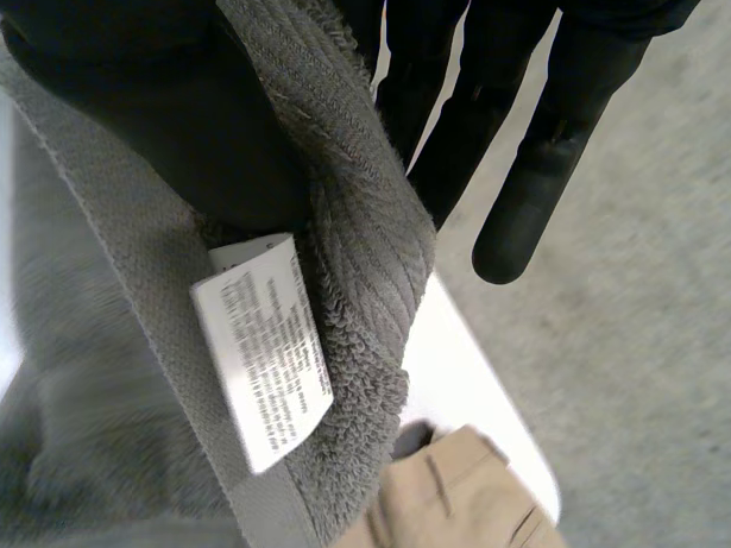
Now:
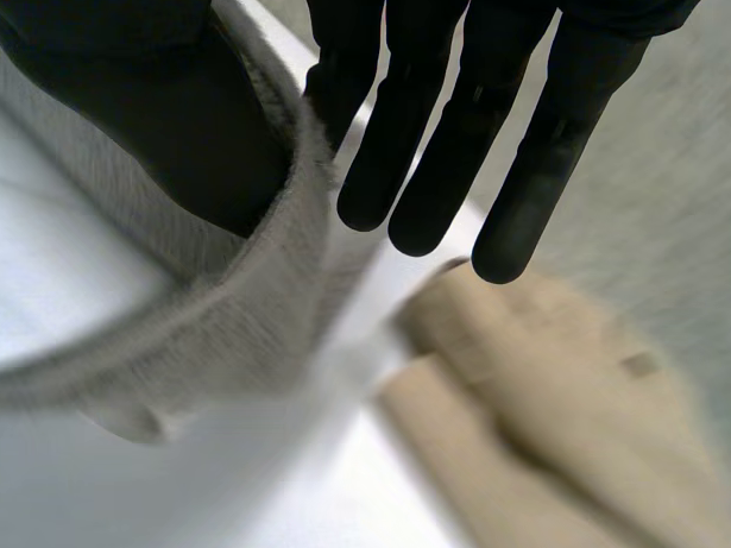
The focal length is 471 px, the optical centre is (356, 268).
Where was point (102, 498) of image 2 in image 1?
out of view
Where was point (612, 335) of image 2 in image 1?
[520, 526]
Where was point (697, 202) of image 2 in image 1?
[668, 411]
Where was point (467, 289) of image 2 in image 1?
[400, 478]
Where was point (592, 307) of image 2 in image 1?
[519, 493]
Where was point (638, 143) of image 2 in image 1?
[629, 345]
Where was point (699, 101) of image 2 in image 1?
[687, 330]
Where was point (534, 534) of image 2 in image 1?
out of view
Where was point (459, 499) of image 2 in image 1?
out of view
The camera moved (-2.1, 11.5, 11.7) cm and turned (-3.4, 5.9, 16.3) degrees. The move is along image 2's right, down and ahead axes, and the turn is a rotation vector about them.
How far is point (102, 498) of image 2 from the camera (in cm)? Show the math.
Same point in image 1: out of view, so can't triangulate
Depth by eye ≈ 13.6 cm
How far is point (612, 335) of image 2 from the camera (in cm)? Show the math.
Same point in image 1: (520, 526)
Lens distortion: small
With the camera's turn undone = (520, 526) rotated by (3.4, -5.9, -16.3) degrees = (522, 437)
Parallax in y = 437 − 335 = 102 px
Pixels from centre = 437 − 268 = 169 px
Depth = (focal length × move down − pixels from centre × move ahead) / parallax = (471 × 11.5 − 169 × 11.7) / 102 = (5416.5 − 1977.3) / 102 = 3439.2 / 102 = 33.7 cm
